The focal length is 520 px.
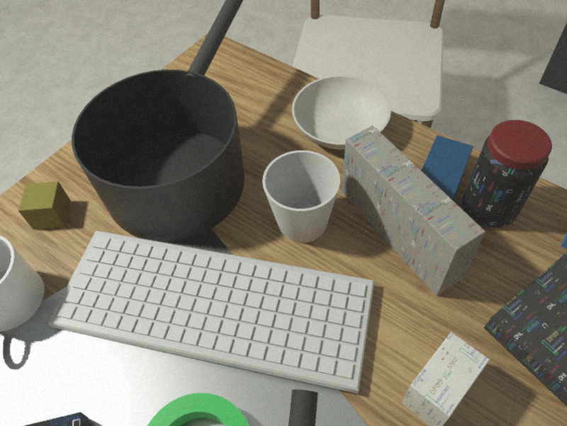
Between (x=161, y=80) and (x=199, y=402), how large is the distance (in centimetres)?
41.5

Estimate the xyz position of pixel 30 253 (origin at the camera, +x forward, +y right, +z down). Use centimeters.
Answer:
(66.5, -32.7, 5.2)

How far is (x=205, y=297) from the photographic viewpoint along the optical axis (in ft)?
1.96

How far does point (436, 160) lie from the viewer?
0.68 metres

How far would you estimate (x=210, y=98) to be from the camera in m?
0.69

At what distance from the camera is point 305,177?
0.65 m

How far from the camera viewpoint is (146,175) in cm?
72.4

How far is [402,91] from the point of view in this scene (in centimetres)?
145.7

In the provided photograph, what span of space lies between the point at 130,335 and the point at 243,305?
5.13 inches

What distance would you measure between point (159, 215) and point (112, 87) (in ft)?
0.63

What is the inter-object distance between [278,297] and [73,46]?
2233 millimetres

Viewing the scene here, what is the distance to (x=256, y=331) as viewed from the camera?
22.40 inches

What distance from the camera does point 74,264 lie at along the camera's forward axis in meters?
0.65

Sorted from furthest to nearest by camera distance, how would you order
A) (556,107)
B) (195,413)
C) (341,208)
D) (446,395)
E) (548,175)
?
(556,107) > (548,175) > (341,208) > (195,413) > (446,395)

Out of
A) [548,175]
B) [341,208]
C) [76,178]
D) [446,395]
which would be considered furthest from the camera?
[548,175]

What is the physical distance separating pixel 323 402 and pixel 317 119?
411mm

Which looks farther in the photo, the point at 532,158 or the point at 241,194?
the point at 241,194

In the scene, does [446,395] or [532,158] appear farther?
[532,158]

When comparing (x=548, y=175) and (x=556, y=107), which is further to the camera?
(x=556, y=107)

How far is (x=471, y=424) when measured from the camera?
0.52 meters

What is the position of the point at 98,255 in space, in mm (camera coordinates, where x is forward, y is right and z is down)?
(635, -228, 53)

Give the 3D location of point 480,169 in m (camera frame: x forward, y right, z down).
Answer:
(0.601, 0.229, -0.051)

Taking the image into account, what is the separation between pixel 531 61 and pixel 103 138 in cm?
205.5
